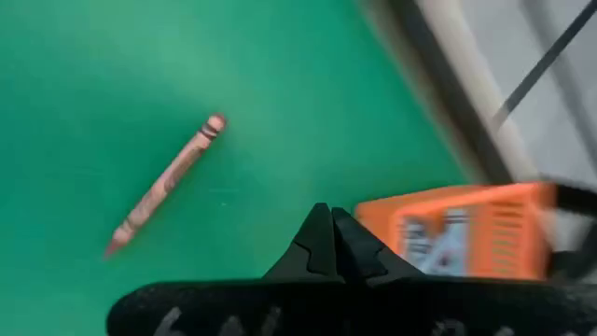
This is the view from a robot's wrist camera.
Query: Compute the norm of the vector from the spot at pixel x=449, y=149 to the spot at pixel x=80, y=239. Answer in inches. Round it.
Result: 11 in
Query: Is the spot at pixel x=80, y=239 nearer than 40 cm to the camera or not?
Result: Yes
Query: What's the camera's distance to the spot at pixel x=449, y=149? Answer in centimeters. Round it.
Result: 27 cm
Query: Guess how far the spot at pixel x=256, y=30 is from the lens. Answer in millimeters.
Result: 199 mm
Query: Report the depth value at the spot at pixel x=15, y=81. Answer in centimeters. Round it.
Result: 16 cm
